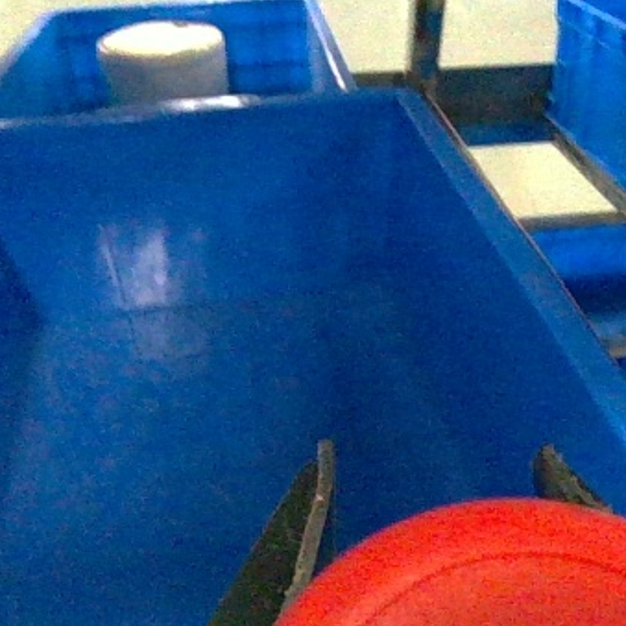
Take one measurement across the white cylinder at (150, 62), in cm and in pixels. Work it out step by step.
Physical span ≈ 13.7 cm
Endpoints: (101, 67), (226, 55)
Span in the image = √((226 - 101)² + (67 - 55)²) = 126 px
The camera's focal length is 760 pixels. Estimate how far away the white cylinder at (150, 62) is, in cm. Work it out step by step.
Depth = focal length · physical span / span in the image = 760 · 13.7 / 126 = 82.6 cm
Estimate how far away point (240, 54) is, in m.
0.93
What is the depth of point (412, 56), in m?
0.91
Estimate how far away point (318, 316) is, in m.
0.61
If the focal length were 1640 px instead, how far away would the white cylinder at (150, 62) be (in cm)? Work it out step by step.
Depth = focal length · physical span / span in the image = 1640 · 13.7 / 126 = 178.3 cm
